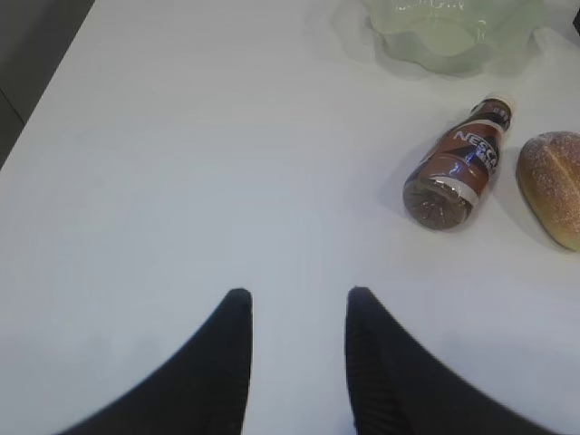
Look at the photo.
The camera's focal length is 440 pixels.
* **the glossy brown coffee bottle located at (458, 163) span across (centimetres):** 5.5
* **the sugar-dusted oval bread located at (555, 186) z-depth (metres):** 0.363
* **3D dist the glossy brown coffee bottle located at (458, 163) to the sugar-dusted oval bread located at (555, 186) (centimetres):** 7.9
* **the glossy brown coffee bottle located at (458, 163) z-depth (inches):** 14.4
